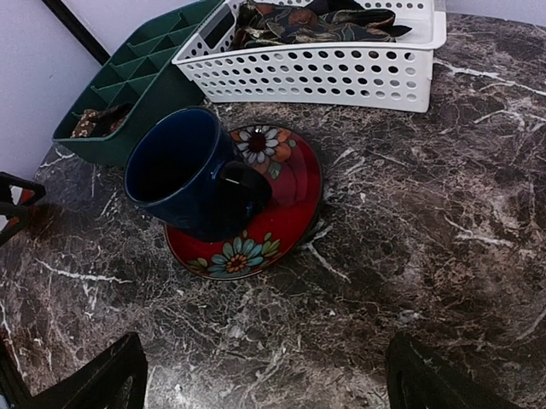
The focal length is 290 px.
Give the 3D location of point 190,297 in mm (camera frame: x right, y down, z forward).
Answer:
(-67, 83, 247)

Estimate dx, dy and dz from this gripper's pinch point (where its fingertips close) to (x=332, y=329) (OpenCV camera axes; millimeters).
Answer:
(47, 37, 98)

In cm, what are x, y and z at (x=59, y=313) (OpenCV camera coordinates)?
(-27.8, 14.7, 30.8)

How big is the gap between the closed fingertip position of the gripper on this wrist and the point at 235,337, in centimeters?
13.5

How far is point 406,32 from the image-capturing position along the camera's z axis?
272mm

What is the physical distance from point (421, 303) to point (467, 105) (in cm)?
19.6

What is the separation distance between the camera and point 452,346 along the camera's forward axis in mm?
152

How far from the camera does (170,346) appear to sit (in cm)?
23.1

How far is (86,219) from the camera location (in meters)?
0.371

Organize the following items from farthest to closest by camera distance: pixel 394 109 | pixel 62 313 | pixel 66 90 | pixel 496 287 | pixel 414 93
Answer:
pixel 66 90, pixel 62 313, pixel 394 109, pixel 414 93, pixel 496 287

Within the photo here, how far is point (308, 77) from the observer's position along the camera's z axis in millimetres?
263

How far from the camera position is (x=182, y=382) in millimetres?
210

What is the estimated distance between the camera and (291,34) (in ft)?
0.951

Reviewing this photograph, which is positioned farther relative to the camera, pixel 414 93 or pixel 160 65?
pixel 160 65

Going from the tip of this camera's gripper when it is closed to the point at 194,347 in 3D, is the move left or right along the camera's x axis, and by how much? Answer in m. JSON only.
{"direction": "left", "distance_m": 0.060}

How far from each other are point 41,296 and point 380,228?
0.465m

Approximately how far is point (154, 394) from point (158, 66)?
449 mm

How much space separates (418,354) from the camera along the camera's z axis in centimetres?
7.4

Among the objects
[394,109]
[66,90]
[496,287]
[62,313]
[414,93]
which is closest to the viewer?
[496,287]

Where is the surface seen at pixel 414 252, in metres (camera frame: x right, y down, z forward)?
(0.109, 0.035, 0.193)

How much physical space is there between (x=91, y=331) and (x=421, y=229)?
349 mm

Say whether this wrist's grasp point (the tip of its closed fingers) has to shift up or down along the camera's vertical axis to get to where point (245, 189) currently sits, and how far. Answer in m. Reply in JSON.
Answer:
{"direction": "up", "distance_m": 0.061}

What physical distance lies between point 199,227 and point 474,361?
22.2 cm

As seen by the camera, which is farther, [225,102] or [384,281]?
[225,102]

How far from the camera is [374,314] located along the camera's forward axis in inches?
7.27

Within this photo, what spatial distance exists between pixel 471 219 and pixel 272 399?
0.200 metres

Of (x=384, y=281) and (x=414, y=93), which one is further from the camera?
(x=414, y=93)
